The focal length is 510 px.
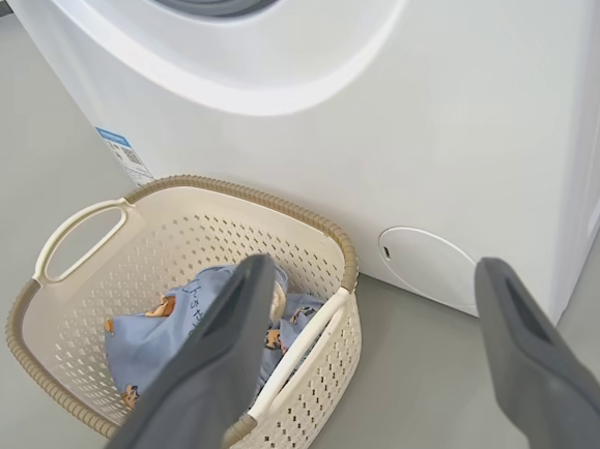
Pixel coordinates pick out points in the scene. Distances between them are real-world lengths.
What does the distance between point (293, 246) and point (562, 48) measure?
0.311 m

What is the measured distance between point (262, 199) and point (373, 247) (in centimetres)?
11.1

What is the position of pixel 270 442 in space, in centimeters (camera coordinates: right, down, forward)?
(-1.8, 14.5, 35.9)

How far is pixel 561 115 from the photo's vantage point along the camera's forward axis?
0.246 meters

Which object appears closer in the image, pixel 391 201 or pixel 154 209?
pixel 391 201

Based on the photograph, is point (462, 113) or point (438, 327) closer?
point (462, 113)

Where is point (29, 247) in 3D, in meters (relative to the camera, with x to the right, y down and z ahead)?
(-0.355, 0.029, 0.726)

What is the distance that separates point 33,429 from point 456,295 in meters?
0.419

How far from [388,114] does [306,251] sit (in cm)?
18.5

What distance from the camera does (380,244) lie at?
45.4cm

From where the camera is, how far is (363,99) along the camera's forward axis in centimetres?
32.9

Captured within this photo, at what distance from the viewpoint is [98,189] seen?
2.554 feet

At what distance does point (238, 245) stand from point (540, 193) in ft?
1.107

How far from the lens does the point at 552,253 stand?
32.7 centimetres

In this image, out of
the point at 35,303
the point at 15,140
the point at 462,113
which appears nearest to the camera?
the point at 462,113

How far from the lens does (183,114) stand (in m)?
0.494

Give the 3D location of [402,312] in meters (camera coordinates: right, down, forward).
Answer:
(0.101, 0.087, 0.505)

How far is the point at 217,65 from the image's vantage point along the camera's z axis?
1.407 feet

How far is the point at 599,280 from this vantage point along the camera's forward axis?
1.529 ft

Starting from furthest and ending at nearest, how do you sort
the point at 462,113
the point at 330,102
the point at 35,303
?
the point at 35,303
the point at 330,102
the point at 462,113

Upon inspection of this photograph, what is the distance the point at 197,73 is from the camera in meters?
0.453

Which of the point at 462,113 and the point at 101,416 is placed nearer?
the point at 462,113

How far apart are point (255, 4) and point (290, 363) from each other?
24.2 cm
